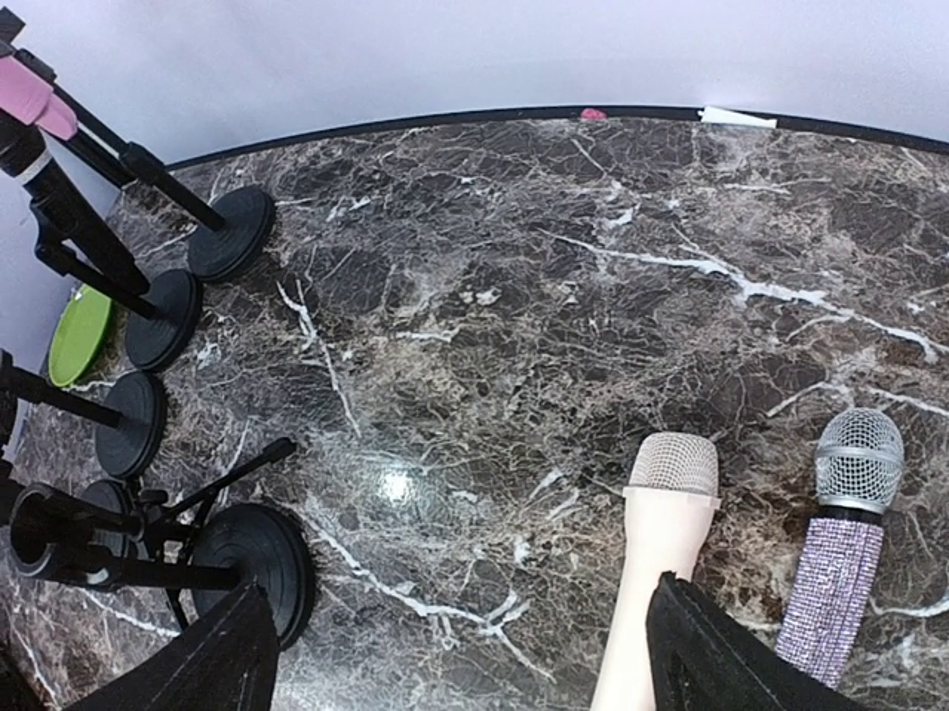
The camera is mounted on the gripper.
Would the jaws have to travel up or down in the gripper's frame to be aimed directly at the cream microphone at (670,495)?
down

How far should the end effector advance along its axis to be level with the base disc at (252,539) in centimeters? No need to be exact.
17 cm

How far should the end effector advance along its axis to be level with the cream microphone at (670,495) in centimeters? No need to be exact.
10 cm

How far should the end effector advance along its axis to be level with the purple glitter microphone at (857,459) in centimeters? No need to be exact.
8 cm

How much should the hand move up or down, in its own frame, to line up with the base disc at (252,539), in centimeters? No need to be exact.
16 cm down

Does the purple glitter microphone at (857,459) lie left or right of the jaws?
right

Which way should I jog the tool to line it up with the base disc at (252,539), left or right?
left

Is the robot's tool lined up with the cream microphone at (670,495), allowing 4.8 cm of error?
no

